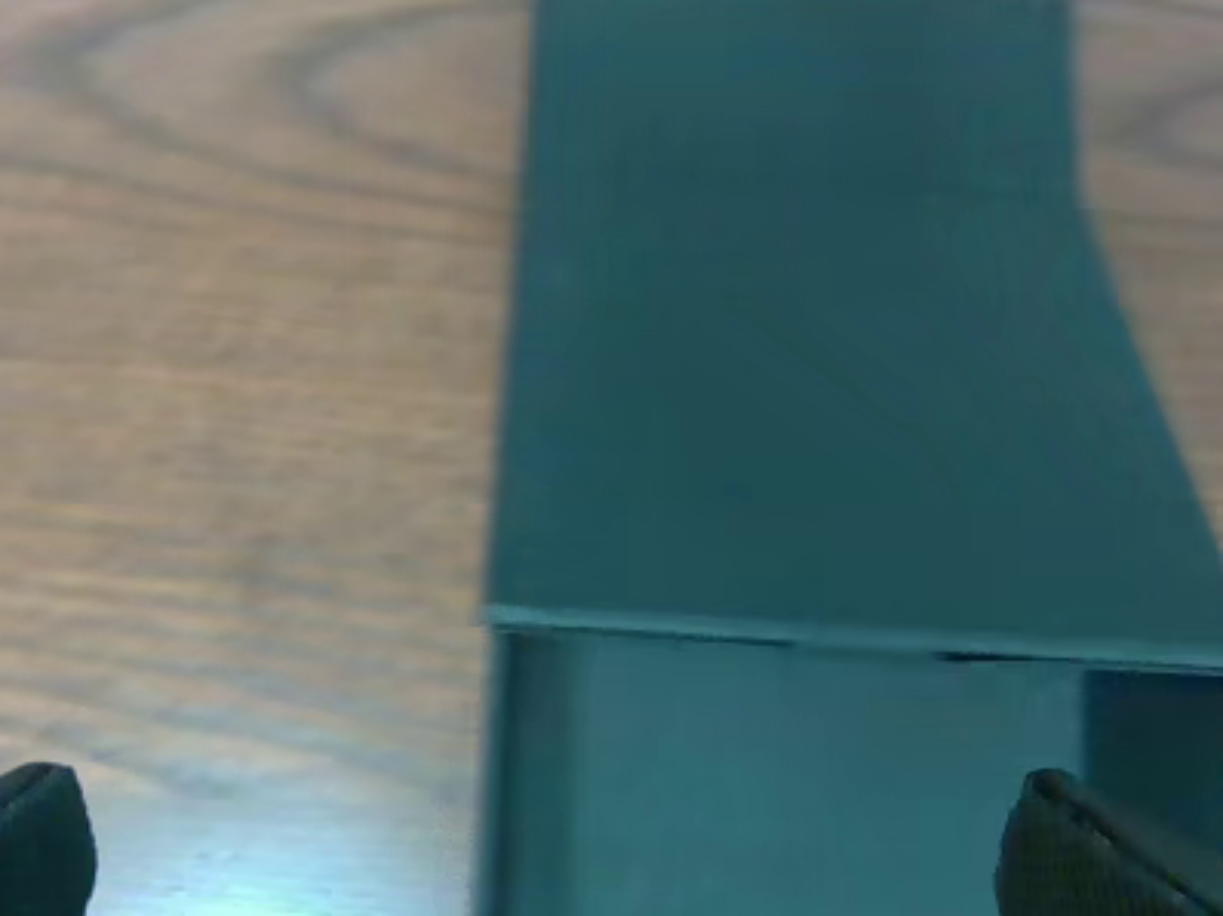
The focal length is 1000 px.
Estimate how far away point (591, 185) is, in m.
0.348
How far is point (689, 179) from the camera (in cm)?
35.2
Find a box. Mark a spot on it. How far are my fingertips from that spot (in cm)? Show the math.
Where the fingertips would meet: at (527, 822), depth ≈ 9.5 cm
Box: at (858, 588), depth ≈ 26.4 cm
Forward = object depth - fingertip depth = 26.4 - 9.5 = 16.9 cm
Right of the fingertips ≈ 8.6 cm
Down from the fingertips ≈ -0.2 cm
Distance = √(forward² + right² + down²) = √(16.9² + 8.6² + (-0.2)²) = 19.0 cm
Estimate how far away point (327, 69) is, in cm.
36.1
